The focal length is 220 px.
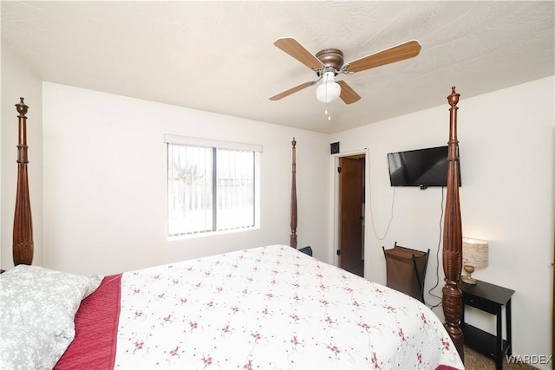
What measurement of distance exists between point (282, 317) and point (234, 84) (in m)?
1.86

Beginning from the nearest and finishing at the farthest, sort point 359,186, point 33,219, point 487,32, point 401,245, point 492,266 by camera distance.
point 487,32
point 33,219
point 492,266
point 401,245
point 359,186

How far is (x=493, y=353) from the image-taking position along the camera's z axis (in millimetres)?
1899

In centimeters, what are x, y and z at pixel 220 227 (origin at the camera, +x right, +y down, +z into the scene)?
(-78, 58, 295)

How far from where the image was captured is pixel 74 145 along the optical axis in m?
2.05

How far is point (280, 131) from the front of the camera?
3.34 metres

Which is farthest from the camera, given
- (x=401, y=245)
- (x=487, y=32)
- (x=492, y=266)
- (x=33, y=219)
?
(x=401, y=245)

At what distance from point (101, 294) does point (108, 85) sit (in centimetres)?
180

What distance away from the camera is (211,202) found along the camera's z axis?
113 inches

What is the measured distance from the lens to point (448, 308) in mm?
1361

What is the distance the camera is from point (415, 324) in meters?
1.15

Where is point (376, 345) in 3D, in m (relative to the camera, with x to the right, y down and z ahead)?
(0.45, 0.72, 0.97)

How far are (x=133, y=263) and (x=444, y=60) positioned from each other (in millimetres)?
3350

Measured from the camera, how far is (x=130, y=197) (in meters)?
2.29

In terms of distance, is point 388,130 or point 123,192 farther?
point 388,130

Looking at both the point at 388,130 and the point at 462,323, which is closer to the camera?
the point at 462,323

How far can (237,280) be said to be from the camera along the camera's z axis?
5.15ft

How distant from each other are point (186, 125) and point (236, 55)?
136 cm

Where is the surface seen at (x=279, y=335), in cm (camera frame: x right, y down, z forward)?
(1, 70, 100)

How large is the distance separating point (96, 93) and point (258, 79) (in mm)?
1646

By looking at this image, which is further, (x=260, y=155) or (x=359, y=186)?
(x=359, y=186)

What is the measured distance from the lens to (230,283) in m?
1.51

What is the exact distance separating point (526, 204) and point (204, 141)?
10.9ft
